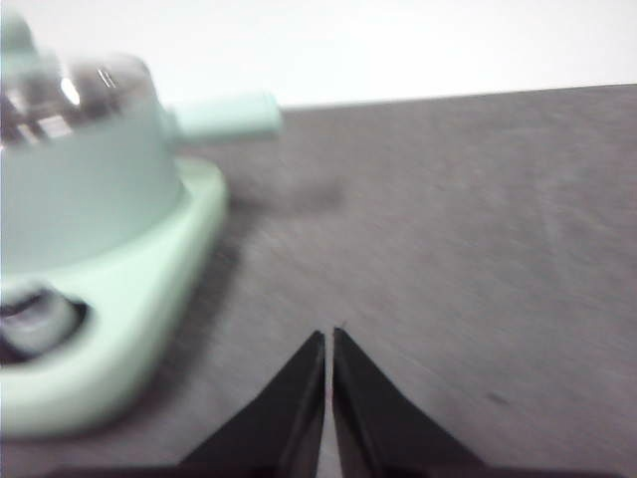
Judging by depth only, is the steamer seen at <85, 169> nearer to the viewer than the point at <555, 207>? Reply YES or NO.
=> YES
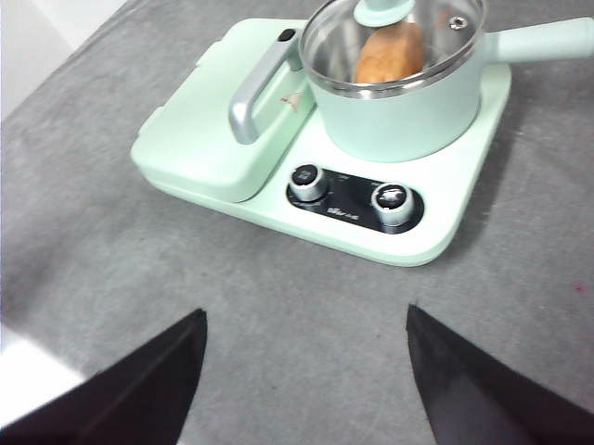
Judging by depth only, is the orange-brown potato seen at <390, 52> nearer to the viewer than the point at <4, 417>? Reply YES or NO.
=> YES
